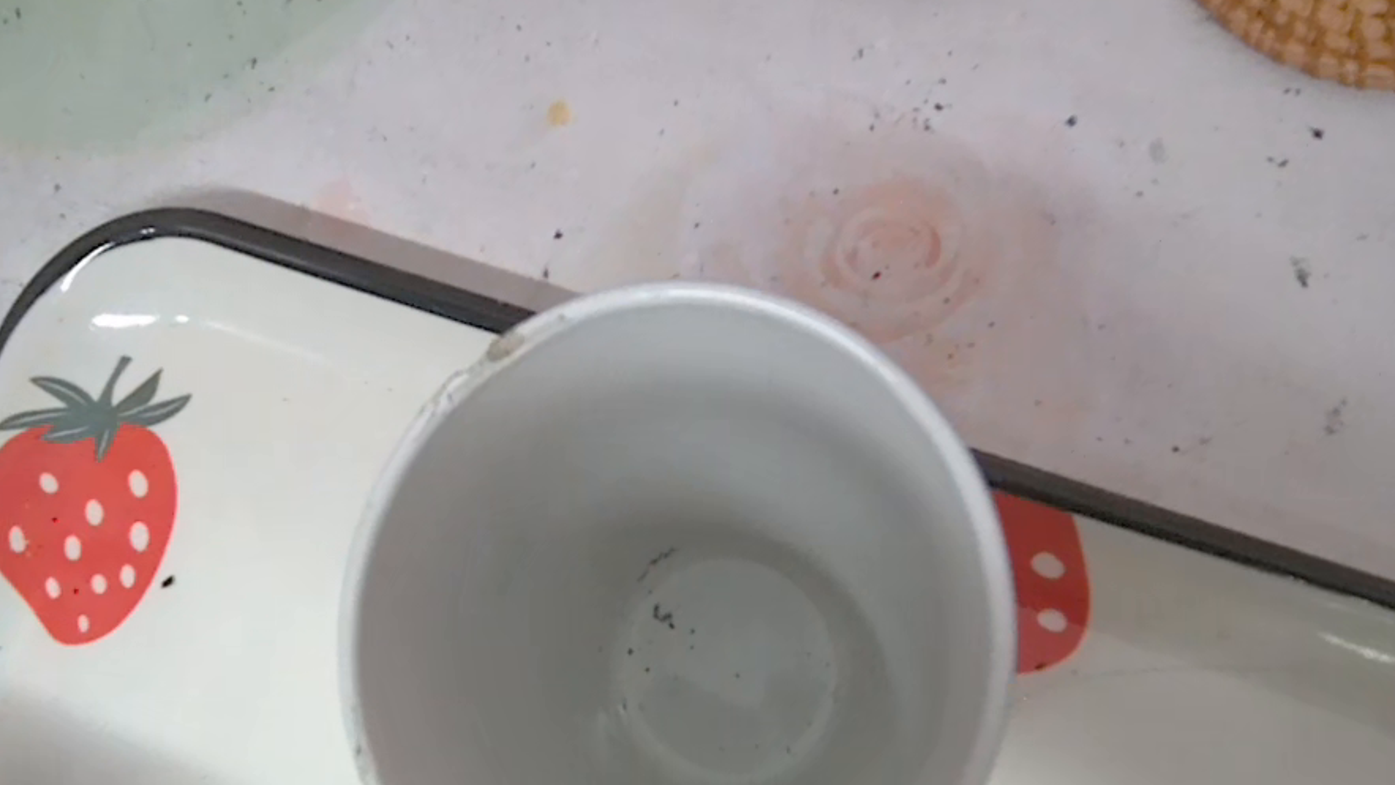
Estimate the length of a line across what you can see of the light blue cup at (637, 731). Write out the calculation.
Physical size: about 7.8 cm
Edges: (361, 765), (1009, 687)
Size in the image = sqrt((1009 - 361)^2 + (765 - 687)^2) = 653 px
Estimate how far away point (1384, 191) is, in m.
0.229
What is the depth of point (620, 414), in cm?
15.4
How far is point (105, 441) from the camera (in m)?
0.261
